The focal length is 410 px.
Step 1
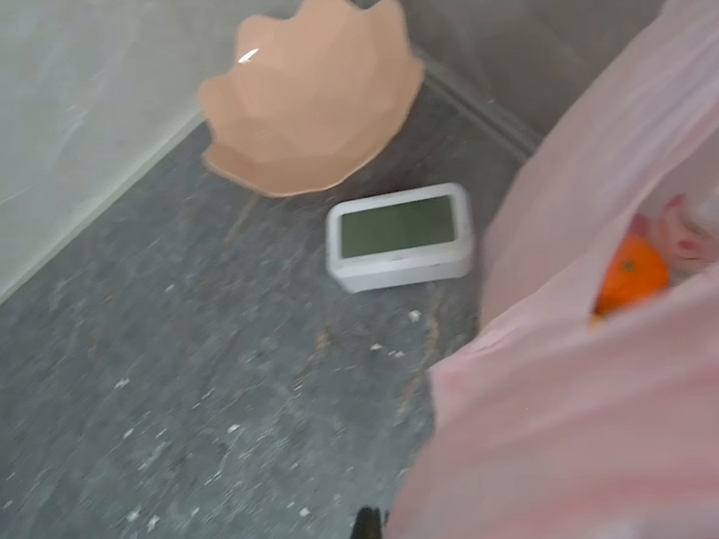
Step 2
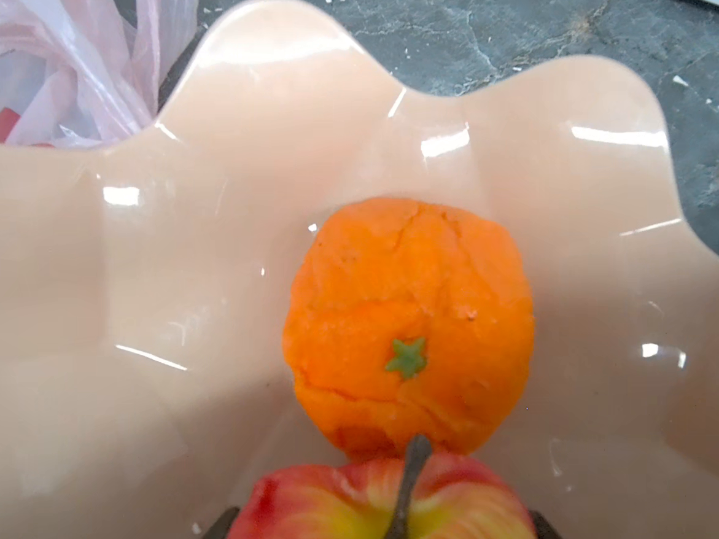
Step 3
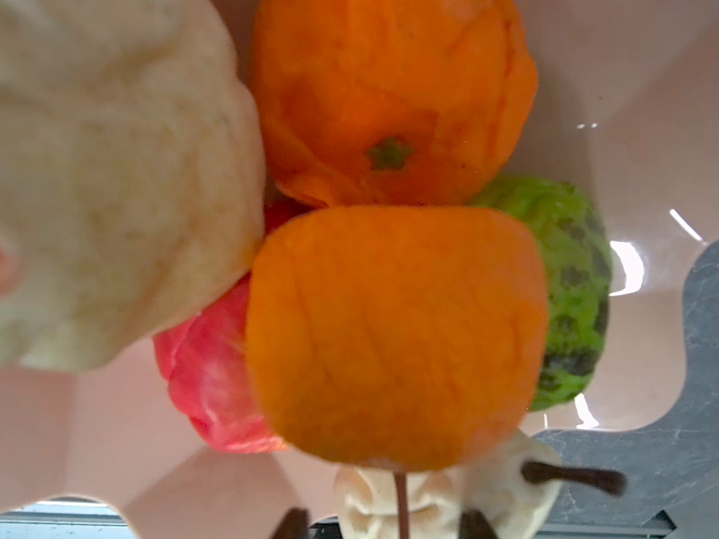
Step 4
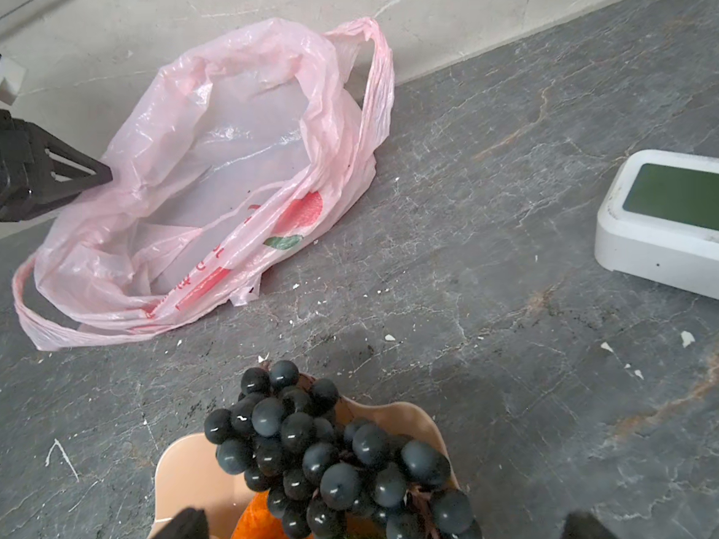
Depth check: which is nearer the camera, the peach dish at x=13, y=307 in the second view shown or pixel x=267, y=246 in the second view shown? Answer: peach dish at x=13, y=307 in the second view shown
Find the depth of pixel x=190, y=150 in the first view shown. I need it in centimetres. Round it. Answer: 56
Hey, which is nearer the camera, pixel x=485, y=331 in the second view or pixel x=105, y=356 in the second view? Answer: pixel x=485, y=331 in the second view
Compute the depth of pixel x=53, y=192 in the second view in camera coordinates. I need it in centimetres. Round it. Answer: 11
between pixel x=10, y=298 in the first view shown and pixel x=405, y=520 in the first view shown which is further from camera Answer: pixel x=10, y=298 in the first view shown
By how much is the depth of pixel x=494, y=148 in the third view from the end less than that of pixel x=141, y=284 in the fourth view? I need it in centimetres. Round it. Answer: 39
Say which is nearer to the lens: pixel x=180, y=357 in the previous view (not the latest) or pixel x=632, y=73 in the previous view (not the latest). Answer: pixel x=180, y=357 in the previous view (not the latest)
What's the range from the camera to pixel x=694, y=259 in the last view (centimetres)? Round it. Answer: 24
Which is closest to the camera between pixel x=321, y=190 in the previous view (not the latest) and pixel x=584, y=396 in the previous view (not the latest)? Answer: pixel x=321, y=190 in the previous view (not the latest)
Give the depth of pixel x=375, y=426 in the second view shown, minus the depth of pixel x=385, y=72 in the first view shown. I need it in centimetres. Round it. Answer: -38
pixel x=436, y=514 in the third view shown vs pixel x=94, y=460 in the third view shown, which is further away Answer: pixel x=94, y=460 in the third view shown
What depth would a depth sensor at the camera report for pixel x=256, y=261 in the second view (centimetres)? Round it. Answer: 14
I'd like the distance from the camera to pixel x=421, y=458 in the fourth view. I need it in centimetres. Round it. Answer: 19
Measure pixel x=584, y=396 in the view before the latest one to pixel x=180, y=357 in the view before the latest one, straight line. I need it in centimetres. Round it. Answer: 15
